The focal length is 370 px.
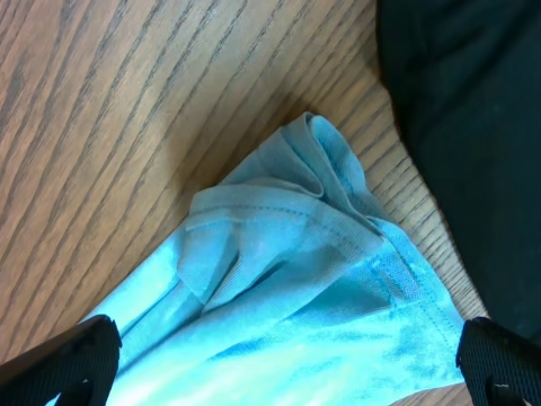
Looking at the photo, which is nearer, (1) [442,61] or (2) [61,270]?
(1) [442,61]

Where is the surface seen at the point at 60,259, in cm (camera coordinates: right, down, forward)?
(-11.1, 3.0, 19.8)

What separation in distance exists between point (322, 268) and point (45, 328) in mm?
166

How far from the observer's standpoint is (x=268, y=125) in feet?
0.56

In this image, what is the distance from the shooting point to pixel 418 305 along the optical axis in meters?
0.18

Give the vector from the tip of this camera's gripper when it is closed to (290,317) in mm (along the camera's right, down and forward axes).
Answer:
(5, 21, 83)

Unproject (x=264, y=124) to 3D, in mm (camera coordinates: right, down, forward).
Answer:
(-3, -36, 170)

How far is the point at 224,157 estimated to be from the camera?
6.92 inches

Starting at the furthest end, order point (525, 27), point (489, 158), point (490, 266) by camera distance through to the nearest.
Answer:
1. point (490, 266)
2. point (489, 158)
3. point (525, 27)

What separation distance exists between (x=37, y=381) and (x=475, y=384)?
9.4 cm

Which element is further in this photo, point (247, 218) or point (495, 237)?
point (495, 237)

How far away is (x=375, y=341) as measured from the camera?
19.1 cm

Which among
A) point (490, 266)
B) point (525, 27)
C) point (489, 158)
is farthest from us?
point (490, 266)

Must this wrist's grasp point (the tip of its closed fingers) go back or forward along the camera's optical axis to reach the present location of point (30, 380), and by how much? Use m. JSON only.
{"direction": "back", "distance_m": 0.029}

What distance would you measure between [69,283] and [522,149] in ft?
0.79

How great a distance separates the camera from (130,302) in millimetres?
199

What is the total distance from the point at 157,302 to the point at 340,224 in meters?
0.11

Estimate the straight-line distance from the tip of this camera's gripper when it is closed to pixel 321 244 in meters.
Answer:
0.07

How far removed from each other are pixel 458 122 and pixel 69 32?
6.91 inches

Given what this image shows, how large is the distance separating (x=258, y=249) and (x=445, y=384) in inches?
5.56

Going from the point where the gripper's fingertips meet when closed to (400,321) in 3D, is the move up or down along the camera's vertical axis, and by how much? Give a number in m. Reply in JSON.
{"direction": "down", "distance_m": 0.026}

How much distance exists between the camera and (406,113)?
162 millimetres

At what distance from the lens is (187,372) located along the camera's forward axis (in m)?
0.20

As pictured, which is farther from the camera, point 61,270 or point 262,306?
point 61,270

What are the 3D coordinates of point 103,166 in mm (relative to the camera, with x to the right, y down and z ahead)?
(-80, -18, 179)

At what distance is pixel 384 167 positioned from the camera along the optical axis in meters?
0.17

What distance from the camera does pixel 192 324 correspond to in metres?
0.19
